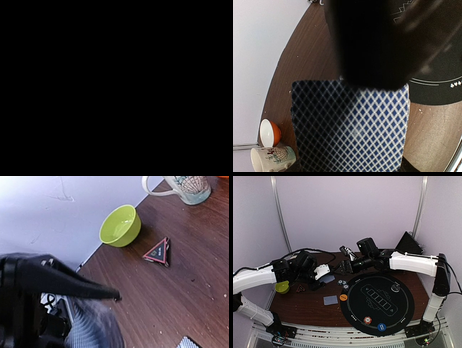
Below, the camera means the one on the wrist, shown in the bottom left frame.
Who's farther from the camera here, the surface at column 51, row 280 or the surface at column 43, row 346?
1) the surface at column 43, row 346 2) the surface at column 51, row 280
-> 1
What's the depth to the surface at column 84, row 336?
1) 1288 millimeters 2) 293 millimeters 3) 140 millimeters 4) 614 millimeters
-> 3
Work out how far the surface at column 16, row 186 is from the camera's viewpoint.
1) 1088 millimeters 2) 105 millimeters 3) 230 millimeters 4) 500 millimeters
-> 4
Tell me how far into the scene the surface at column 187, row 267 sits, measured from the camera.
1) 363 millimeters 2) 716 millimeters 3) 2786 millimeters 4) 1413 millimeters
-> 1
Please compute the straight-line distance between the surface at column 15, row 343 and the surface at column 84, row 336.
1) 99 millimeters 2) 55 millimeters
-> 2
Less than 300 millimeters from the camera: is that where the surface at column 87, row 341 is?
1) No 2) Yes
-> 2
More than 81 millimeters between the camera and the surface at column 15, row 343?
1) No 2) Yes
-> 2
